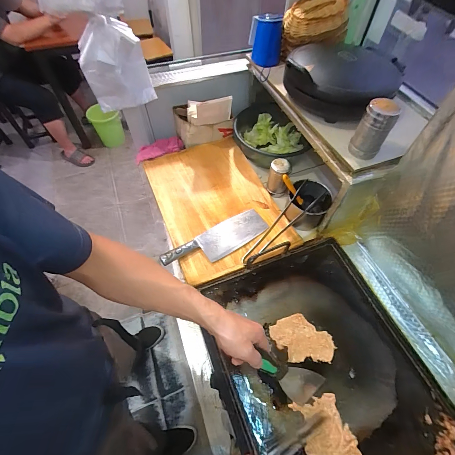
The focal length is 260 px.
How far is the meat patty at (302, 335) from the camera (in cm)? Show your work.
Edge pixels: (274, 324), (330, 363)
Actual size ≈ 15.7 cm
Size in the image = √((330 - 274)² + (363 - 324)²) = 68 px
Distance = focal length · actual size / size in the image = 260 · 15.7 / 68 = 60.0 cm
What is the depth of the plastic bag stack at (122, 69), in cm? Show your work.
Edge pixels: (97, 14), (127, 108)
Actual size ≈ 25.0 cm
Size in the image = √((127 - 97)² + (108 - 14)²) = 99 px
Distance = focal length · actual size / size in the image = 260 · 25.0 / 99 = 65.7 cm
